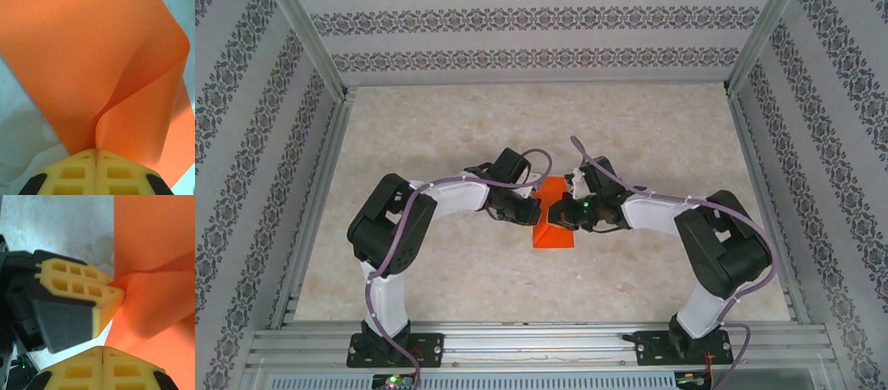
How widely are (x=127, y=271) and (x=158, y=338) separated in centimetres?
5.4

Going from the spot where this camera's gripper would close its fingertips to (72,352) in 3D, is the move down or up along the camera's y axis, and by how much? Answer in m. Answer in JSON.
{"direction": "down", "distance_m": 0.048}

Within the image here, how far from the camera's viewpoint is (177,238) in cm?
9.0

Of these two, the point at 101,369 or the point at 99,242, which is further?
the point at 99,242

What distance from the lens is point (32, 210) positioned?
234 millimetres

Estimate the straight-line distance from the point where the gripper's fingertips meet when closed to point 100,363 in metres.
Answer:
0.023

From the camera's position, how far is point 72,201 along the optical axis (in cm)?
15.8

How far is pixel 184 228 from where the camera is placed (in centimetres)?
8.7

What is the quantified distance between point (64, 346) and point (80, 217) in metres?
0.117

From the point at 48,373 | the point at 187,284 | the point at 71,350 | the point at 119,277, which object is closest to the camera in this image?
the point at 48,373

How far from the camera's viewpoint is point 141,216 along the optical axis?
105 mm

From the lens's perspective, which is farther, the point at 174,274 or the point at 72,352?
the point at 72,352

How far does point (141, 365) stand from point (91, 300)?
4.6cm

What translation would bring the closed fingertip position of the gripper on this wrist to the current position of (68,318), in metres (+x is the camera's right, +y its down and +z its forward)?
(-0.020, -0.021, 0.003)

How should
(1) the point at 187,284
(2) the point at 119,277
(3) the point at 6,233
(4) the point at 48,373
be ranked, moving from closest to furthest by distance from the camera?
(4) the point at 48,373 < (1) the point at 187,284 < (2) the point at 119,277 < (3) the point at 6,233

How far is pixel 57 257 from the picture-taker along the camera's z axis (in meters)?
0.119

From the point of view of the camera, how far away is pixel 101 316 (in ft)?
0.334

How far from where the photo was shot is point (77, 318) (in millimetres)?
97

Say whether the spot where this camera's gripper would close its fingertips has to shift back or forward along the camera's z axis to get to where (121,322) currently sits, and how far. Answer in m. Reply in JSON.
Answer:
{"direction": "forward", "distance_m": 0.035}

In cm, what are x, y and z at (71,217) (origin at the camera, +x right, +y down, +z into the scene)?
(-2.6, -7.7, 16.4)

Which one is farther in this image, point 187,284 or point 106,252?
point 106,252

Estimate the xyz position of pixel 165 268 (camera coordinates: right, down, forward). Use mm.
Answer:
(43, -15, 99)

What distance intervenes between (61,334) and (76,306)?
27mm

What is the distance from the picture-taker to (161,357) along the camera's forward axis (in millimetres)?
113

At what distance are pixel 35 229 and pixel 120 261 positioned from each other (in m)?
0.172

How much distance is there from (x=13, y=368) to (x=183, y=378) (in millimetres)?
442

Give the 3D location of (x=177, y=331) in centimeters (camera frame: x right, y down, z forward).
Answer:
(5.1, 2.5, 10.1)
